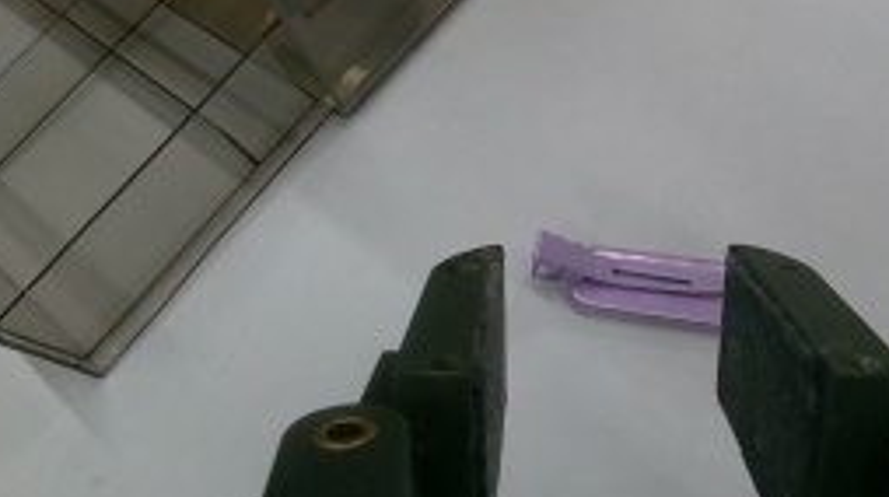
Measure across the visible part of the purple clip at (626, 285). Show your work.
Real span ≈ 1.5 cm
Edges: (622, 313), (633, 251)
Apparent span = √((633 − 622)² + (313 − 251)²) = 63 px
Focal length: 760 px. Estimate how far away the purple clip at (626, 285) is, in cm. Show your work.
Distance = focal length × real span ÷ apparent span = 760 × 1.5 ÷ 63 = 18.1 cm
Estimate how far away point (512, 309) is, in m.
0.175
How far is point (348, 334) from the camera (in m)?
0.179
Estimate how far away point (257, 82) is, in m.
0.214
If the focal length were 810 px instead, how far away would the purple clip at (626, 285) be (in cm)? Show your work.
Distance = focal length × real span ÷ apparent span = 810 × 1.5 ÷ 63 = 19.3 cm
